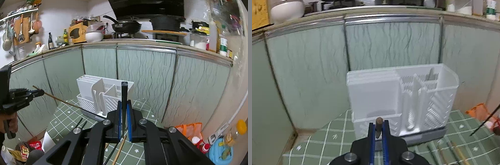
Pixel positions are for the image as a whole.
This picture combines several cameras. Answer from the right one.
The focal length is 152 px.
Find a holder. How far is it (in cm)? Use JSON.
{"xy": [402, 97], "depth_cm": 30.0}
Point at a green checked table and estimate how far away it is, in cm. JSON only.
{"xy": [332, 144], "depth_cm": 38.1}
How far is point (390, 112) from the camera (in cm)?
32.6
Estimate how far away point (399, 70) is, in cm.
35.2
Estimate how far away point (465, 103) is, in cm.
84.2
